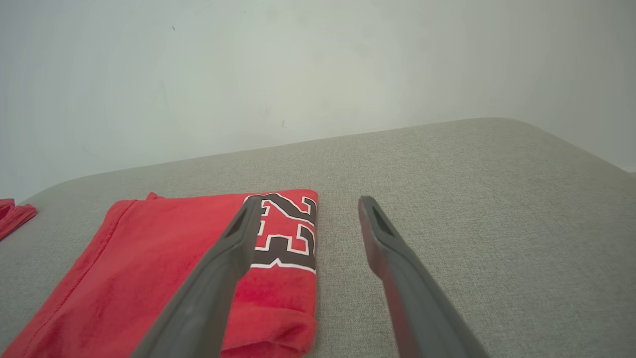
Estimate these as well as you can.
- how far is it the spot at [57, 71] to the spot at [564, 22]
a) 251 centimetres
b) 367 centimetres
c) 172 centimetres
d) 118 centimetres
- d)
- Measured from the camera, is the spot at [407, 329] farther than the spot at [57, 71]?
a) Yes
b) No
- b)
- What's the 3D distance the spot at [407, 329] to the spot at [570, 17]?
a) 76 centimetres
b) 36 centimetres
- a)
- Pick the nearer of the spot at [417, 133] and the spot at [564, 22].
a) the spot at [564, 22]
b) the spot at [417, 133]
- b)
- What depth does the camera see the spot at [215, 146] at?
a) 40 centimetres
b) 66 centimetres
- b)
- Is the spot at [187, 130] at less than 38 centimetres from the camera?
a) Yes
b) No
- b)
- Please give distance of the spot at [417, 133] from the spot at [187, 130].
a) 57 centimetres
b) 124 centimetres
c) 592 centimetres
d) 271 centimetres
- a)
